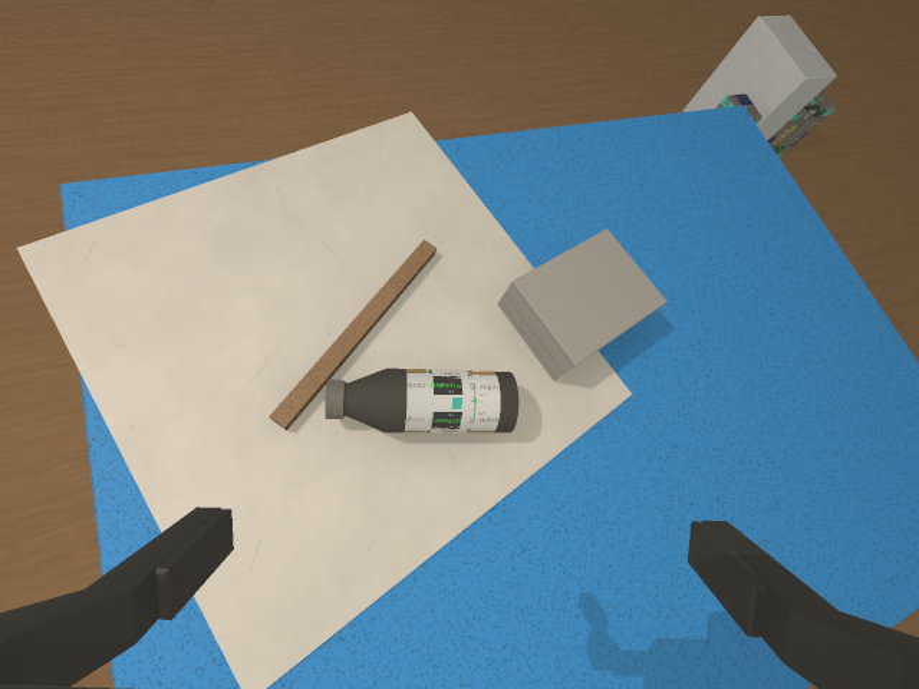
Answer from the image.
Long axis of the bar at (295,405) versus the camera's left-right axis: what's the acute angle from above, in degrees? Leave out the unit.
57
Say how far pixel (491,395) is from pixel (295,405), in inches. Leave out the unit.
6
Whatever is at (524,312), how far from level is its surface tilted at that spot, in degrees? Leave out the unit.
89
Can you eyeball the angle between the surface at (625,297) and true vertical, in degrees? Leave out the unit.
90
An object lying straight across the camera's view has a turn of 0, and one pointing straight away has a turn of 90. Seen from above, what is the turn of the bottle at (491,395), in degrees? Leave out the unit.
2
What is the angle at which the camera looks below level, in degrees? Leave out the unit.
66
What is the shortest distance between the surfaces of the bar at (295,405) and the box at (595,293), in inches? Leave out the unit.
3
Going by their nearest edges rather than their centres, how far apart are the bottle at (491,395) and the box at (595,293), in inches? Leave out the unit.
2
